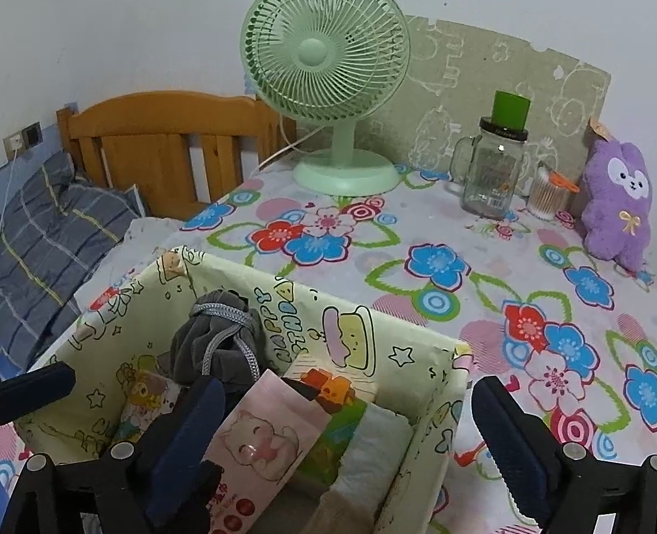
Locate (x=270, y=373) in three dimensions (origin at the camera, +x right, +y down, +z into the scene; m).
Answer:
(-0.029, 0.051, 0.157)

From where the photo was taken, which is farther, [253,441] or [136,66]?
[136,66]

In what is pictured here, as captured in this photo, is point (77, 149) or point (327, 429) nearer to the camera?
point (327, 429)

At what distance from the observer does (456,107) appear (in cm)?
51.8

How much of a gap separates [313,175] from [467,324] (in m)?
0.326

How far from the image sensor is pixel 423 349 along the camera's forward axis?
164 millimetres

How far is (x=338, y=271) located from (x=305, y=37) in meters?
0.276

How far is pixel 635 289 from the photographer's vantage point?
346 millimetres

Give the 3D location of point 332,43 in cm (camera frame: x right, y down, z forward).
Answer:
(0.1, -25.5, 32.8)

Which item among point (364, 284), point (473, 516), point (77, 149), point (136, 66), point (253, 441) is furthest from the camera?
point (77, 149)

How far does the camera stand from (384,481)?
141 mm

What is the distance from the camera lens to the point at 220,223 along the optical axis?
432mm

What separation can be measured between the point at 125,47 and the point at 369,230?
0.858 m

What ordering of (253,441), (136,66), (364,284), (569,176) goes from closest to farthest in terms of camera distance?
(253,441)
(364,284)
(569,176)
(136,66)

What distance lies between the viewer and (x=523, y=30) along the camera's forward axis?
15.17 inches

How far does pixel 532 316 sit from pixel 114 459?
36.1 centimetres

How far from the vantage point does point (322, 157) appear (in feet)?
1.834

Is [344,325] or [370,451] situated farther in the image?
[344,325]

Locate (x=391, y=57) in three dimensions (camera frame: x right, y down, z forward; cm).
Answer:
(6.9, -24.7, 33.9)

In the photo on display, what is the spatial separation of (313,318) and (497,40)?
1.788 feet

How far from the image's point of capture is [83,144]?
0.889 m

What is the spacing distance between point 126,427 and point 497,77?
650 mm

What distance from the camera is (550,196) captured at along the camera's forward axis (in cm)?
45.3
